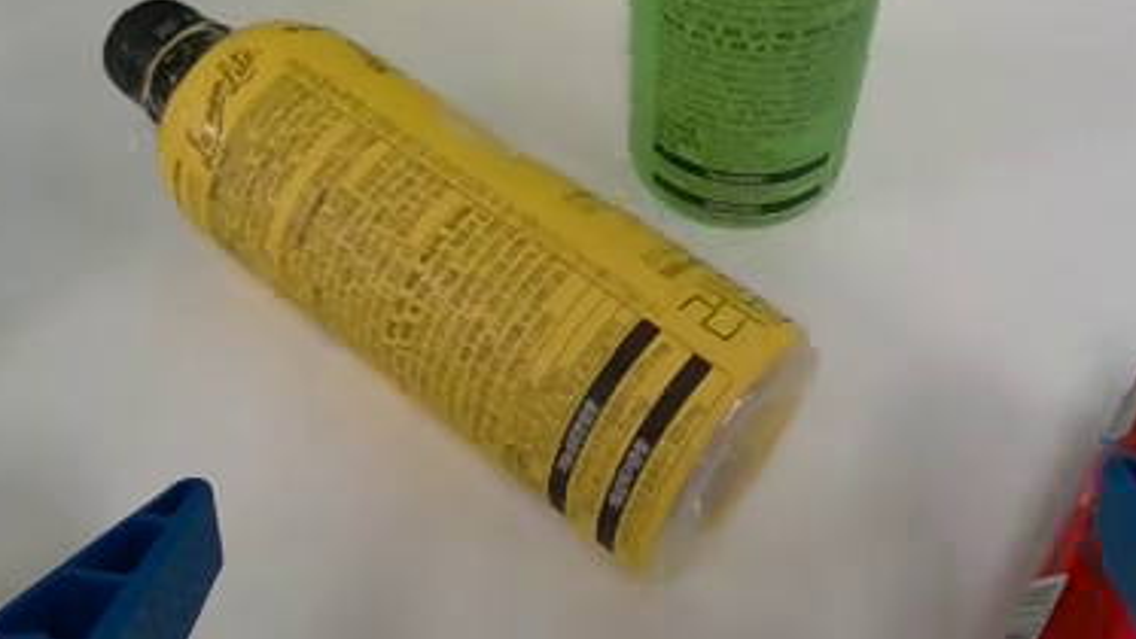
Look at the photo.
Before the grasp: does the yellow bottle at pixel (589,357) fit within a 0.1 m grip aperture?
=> yes
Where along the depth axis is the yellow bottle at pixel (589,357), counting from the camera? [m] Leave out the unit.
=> 0.241
